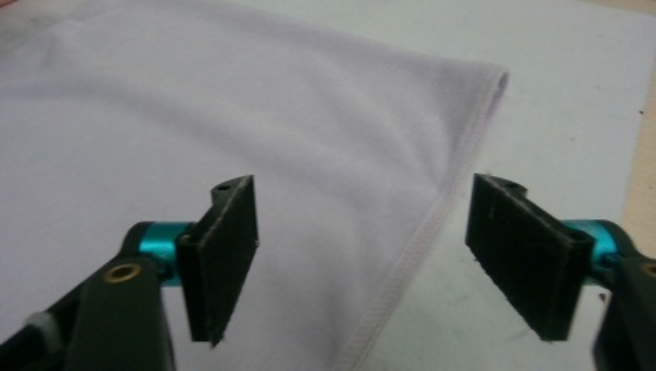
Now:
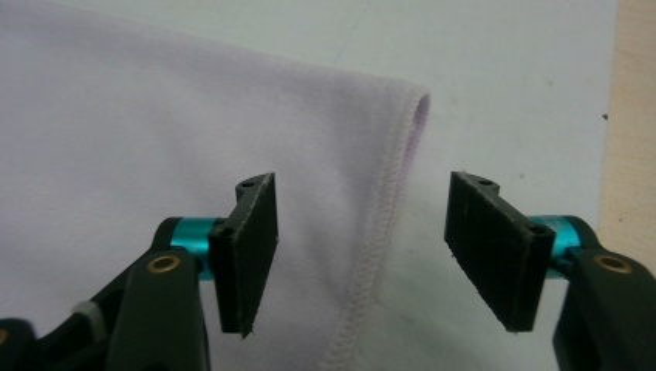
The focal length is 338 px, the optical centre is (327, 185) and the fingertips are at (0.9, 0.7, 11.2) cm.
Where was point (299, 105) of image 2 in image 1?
[410, 80]
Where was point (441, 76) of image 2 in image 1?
[517, 68]
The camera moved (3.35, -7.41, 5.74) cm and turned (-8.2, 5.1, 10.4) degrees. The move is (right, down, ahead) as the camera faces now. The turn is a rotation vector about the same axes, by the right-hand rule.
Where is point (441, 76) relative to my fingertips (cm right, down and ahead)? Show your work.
Same point in image 1: (517, 68)
Lens distortion: small
Corrected for the turn = (517, 68) rotated by (8.2, -5.1, -10.4) degrees = (462, -14)
Parallax in y = -14 − 76 = -90 px
Pixels from centre = -14 − 185 = -199 px
Depth = (focal length × move down − pixels from centre × move ahead) / parallax = (338 × (-7.41) − (-199) × 5.74) / (-90) = (-2504.58 − (-1142.26)) / (-90) = -1362.32 / (-90) = 15.1 cm
Right of the camera = (x − centre x) × depth / focal length = (441 − 327) × 15.1 / 338 = 5.1 cm
Down from the camera = (y − centre y) × depth / focal length = (76 − 185) × 15.1 / 338 = -4.9 cm
Offset = (right, down, depth) − fingertips = (5.1, -4.9, 15.1) − (0.9, 0.7, 11.2) = (4.2, -5.6, 3.9) cm
Between the fingers? no
